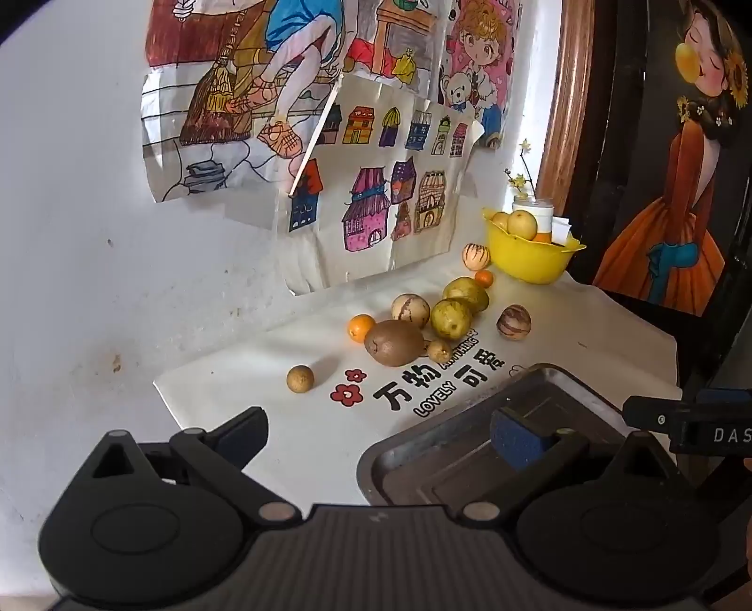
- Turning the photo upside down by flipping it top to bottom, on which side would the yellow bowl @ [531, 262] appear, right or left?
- Right
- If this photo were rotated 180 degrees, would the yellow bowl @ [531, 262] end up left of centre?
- Yes
